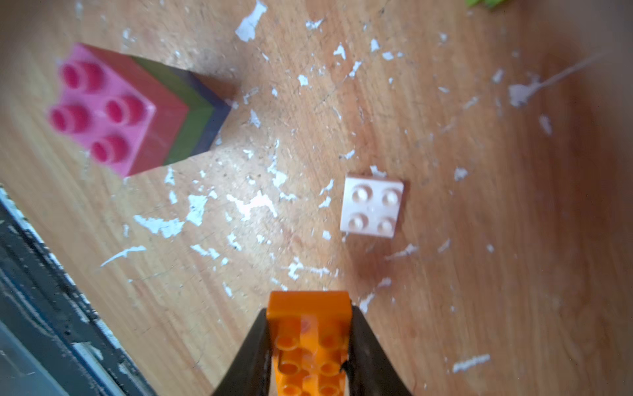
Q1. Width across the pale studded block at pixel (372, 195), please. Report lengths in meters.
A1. 0.032 m

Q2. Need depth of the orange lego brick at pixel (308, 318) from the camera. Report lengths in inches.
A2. 3.2 in

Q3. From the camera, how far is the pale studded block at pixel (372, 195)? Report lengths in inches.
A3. 4.9 in

